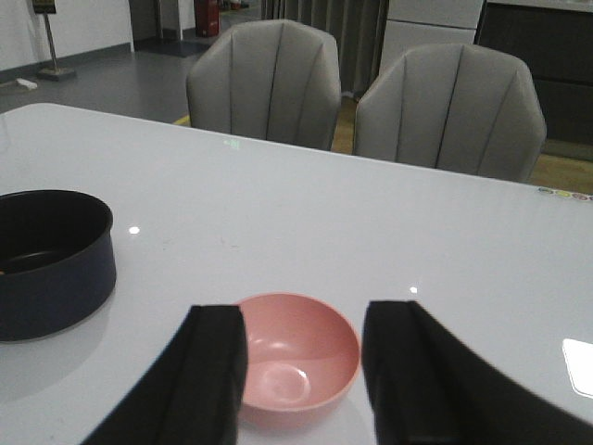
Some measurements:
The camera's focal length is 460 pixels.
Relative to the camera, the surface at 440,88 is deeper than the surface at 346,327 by 33.2 inches.
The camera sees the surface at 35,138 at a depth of 35.6 inches.
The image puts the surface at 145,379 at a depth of 3.3 inches.
